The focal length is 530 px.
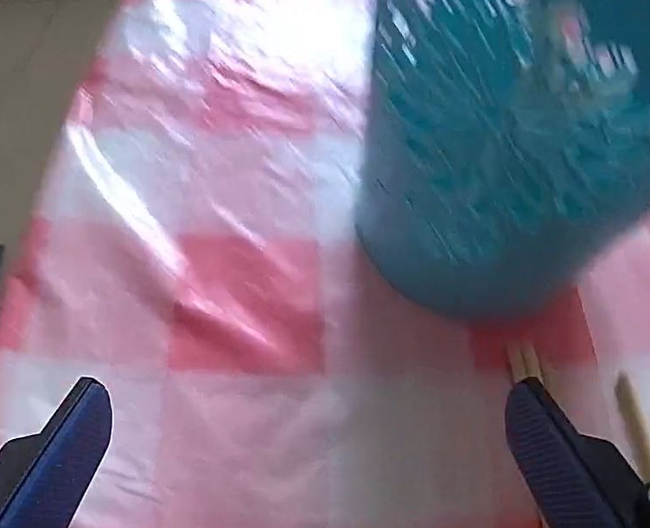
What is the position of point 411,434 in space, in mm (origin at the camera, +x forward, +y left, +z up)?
(171, -29, -57)

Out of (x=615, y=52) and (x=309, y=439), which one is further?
(x=309, y=439)

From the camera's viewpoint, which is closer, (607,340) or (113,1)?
(607,340)

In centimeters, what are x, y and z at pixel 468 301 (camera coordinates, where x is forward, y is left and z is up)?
(18.1, -5.0, -1.3)

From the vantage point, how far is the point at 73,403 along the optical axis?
0.315 feet

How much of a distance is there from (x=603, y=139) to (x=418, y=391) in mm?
108

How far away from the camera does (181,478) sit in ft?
0.501

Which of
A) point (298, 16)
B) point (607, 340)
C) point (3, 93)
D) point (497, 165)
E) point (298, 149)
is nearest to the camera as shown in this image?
point (497, 165)

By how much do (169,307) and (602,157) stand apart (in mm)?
146

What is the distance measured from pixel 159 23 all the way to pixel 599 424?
11.55 inches

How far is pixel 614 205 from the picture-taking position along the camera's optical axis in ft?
0.392

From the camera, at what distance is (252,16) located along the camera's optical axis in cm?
27.9

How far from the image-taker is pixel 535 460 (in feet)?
0.312

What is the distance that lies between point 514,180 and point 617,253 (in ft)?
0.436

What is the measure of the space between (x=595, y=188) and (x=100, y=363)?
16.0 cm

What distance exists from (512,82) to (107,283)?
0.151 meters

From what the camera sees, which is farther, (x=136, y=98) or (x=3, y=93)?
(x=3, y=93)

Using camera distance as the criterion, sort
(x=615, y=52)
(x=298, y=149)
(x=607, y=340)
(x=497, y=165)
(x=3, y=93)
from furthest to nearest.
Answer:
(x=3, y=93) > (x=298, y=149) > (x=607, y=340) > (x=497, y=165) > (x=615, y=52)

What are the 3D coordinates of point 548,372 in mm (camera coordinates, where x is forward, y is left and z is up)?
(186, -85, -42)

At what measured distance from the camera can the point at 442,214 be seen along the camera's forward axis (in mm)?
152

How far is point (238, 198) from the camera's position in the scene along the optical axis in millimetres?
213

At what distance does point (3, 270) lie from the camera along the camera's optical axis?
0.637 metres

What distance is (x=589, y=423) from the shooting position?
177mm
